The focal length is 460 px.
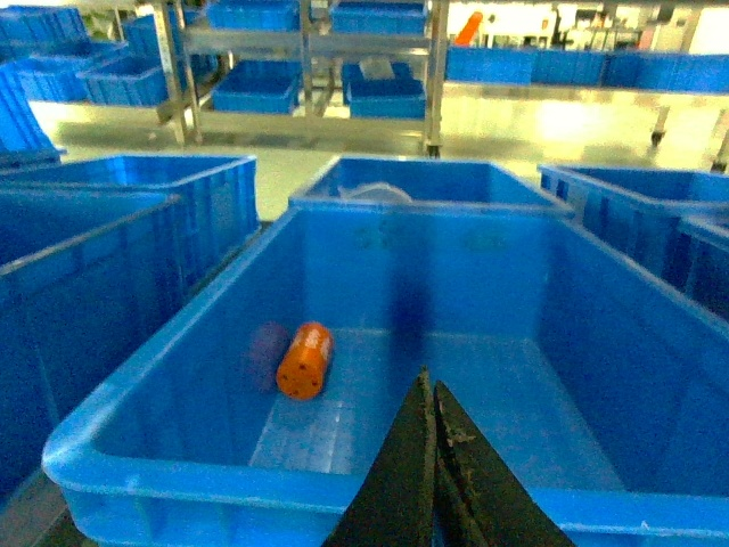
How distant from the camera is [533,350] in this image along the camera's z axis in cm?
54.7

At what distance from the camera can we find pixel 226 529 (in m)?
0.153

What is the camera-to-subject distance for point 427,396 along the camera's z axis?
0.300 feet

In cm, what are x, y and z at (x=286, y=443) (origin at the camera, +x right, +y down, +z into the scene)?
(-7.4, 13.7, 39.3)

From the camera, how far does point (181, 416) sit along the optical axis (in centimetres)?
23.7

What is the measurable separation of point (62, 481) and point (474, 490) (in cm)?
14.3

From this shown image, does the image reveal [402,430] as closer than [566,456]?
Yes

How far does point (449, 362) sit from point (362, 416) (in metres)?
0.135

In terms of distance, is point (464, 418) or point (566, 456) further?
point (566, 456)

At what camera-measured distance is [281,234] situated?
0.443 metres

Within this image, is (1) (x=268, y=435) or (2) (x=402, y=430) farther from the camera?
(1) (x=268, y=435)

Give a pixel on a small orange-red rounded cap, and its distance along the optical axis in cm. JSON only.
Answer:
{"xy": [305, 360], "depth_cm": 42.6}

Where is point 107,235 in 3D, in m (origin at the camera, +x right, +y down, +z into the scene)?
(-0.247, -0.046, 0.426)

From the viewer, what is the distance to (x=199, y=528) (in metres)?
0.154

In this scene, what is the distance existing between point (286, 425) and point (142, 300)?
21.9 cm

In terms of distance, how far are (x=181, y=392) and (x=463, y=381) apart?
32.1 cm

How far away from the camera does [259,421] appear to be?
386mm

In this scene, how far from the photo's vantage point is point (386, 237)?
536mm
